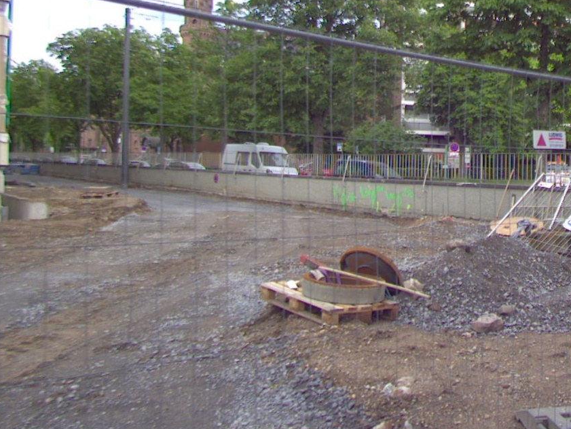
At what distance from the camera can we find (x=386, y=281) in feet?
21.3

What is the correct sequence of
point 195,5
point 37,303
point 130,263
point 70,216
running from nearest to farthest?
point 195,5 < point 37,303 < point 130,263 < point 70,216

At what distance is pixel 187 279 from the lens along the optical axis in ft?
29.8

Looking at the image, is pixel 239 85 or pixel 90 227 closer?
pixel 90 227

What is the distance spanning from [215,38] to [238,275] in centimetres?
3236

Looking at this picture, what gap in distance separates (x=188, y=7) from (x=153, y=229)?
44.4 feet

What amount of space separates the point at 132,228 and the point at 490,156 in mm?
44875

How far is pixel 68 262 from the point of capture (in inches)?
423

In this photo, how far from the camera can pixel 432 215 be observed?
711 inches

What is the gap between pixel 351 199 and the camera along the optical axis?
21.5 m

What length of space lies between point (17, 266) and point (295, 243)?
182 inches

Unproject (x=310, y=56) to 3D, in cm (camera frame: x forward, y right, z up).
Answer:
(3014, 117, 677)

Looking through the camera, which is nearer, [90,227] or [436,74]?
[90,227]

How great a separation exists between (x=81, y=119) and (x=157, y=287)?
57.9 meters

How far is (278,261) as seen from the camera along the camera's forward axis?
10.3m

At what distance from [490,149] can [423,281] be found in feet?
169

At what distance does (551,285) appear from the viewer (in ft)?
25.3

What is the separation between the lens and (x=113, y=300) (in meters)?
7.79

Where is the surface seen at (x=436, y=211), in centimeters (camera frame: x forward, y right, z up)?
(1789, 409, 6)

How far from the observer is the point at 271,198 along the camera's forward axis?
85.6ft

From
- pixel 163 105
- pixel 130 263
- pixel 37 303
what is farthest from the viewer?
pixel 163 105

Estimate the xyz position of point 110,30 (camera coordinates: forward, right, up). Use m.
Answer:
(54.60, -12.98, 13.55)

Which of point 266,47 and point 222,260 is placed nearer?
point 222,260
